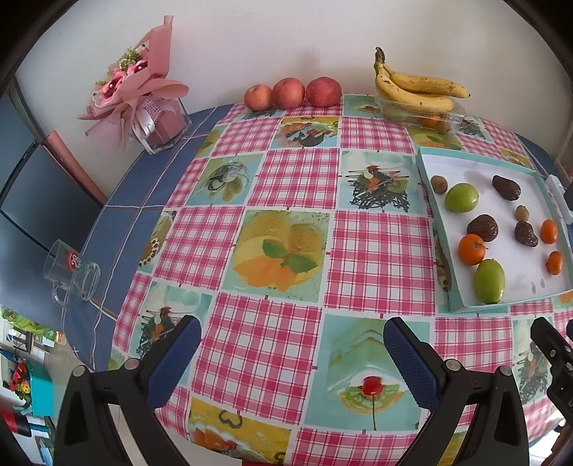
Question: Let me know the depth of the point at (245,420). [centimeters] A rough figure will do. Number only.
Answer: 17

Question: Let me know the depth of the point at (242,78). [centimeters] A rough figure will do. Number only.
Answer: 43

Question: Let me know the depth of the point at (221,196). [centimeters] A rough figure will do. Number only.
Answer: 32

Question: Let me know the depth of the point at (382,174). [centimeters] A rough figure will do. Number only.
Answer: 28

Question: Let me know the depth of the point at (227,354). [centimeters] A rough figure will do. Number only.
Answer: 21

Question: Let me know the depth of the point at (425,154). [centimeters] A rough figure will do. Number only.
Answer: 26

